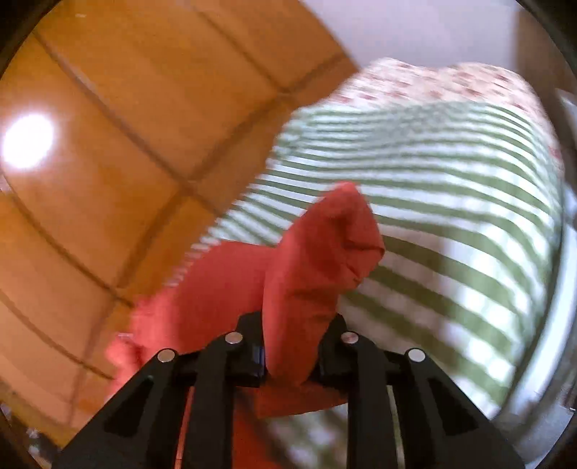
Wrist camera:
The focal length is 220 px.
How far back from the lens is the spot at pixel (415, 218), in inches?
Somewhere near 9.1 in.
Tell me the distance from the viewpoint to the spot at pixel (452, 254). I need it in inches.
6.9 in or so.
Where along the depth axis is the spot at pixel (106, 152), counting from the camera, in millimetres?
Depth: 374 mm.
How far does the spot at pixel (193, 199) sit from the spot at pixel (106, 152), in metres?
About 0.282 m apart.
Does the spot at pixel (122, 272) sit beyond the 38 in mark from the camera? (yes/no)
no
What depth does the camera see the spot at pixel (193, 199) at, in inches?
21.5 in.
